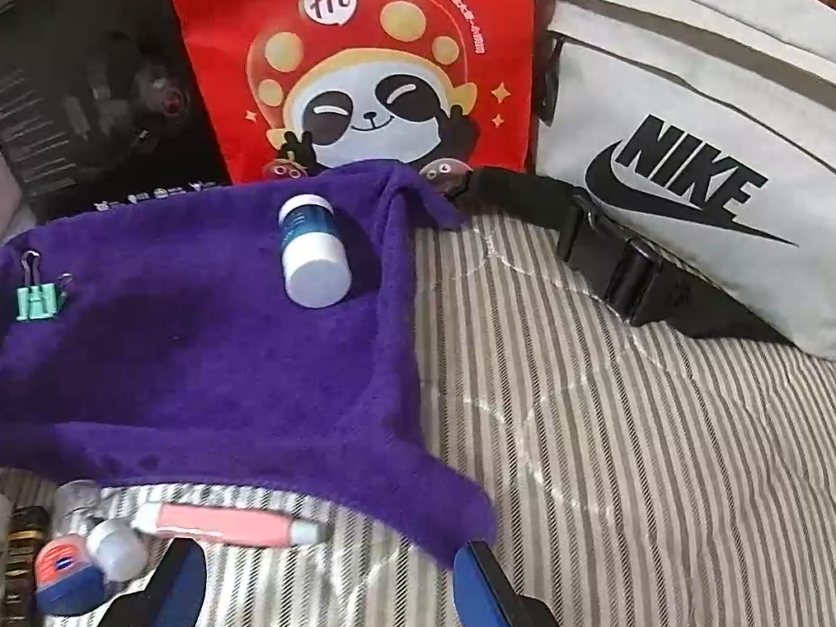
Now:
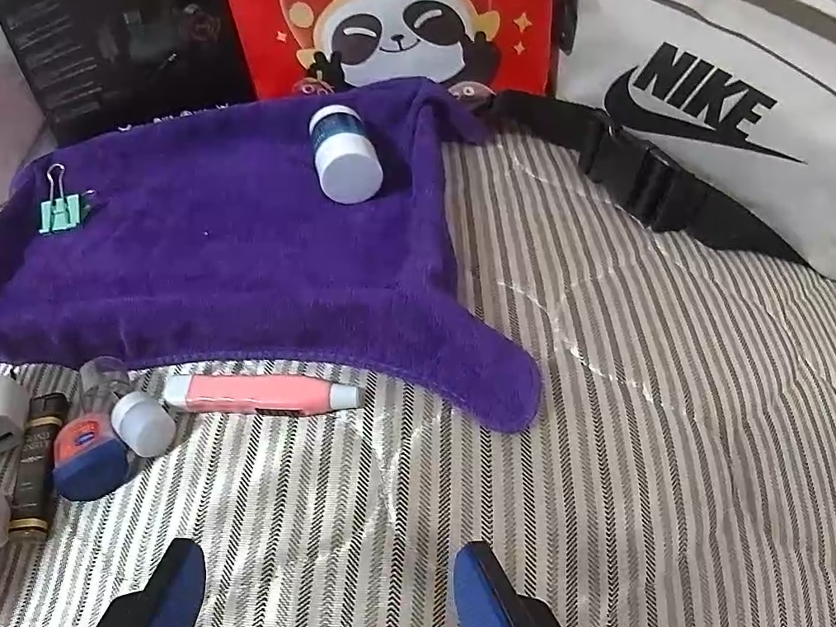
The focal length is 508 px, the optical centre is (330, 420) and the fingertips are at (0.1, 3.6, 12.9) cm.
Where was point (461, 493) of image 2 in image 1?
out of view
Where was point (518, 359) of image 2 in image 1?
[474, 498]
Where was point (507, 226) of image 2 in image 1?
[478, 328]
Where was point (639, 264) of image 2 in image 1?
[613, 366]
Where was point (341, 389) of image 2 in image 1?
[302, 526]
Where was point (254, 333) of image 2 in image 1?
[218, 466]
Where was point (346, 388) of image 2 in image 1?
[307, 524]
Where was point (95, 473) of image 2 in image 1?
[74, 598]
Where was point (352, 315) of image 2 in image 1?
[310, 456]
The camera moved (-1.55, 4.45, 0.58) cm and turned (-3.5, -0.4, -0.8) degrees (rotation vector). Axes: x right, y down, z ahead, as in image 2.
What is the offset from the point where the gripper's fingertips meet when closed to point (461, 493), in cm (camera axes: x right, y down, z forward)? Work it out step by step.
In image 1: out of view, so can't triangulate
Estimated depth ≈ 18.5 cm
Right of the camera = (x − centre x) × depth / focal length = (461 − 330) × 18.5 / 508 = 4.8 cm
Down from the camera = (y − centre y) × depth / focal length = (493 − 420) × 18.5 / 508 = 2.7 cm
From the fingertips = (right, down, depth) − fingertips = (4.8, 2.7, 18.5) − (0.1, 3.6, 12.9) = (4.7, -0.9, 5.6) cm
Between the fingers? no
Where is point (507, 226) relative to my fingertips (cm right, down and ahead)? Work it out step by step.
In image 1: (478, 328)
Lens distortion: too large to triangulate
Estimated depth ≈ 25.7 cm
Right of the camera ≈ 9.9 cm
Down from the camera ≈ -10.9 cm
From the fingertips = (right, down, depth) − fingertips = (9.9, -10.9, 25.7) − (0.1, 3.6, 12.9) = (9.8, -14.5, 12.8) cm
Between the fingers? no
